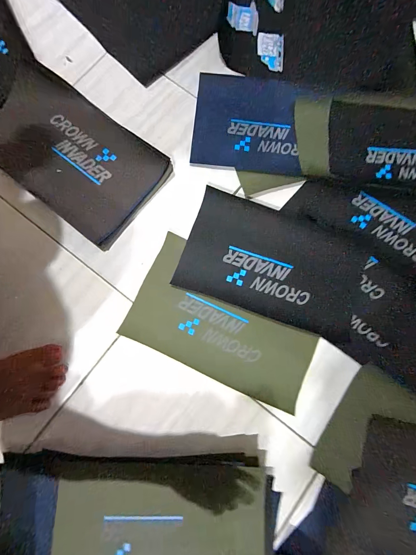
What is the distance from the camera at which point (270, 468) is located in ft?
1.413

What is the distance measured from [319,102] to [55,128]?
1.736ft

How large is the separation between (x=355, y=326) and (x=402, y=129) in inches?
16.35

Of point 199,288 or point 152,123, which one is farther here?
point 152,123

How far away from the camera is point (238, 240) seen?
49.0 cm

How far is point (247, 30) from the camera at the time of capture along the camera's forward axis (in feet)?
1.923

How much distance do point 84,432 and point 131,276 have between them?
267mm

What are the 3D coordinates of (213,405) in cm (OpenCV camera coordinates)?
(0.8, 21.4, 44.1)

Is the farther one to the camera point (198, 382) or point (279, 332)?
point (279, 332)

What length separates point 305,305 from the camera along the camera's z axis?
469mm

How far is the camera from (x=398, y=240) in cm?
50.6

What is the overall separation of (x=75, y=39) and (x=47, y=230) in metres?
0.426

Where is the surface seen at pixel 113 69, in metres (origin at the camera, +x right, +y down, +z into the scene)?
(-0.200, -0.441, 0.560)

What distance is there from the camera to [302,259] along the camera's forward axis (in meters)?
0.490

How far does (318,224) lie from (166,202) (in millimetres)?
290

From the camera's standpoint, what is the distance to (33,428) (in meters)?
0.423

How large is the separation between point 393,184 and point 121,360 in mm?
614

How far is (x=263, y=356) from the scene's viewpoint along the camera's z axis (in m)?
0.517

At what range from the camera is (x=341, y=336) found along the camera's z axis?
18.27 inches

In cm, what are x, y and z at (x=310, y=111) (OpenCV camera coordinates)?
(20.7, -33.5, 53.1)

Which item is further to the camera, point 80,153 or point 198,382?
point 80,153
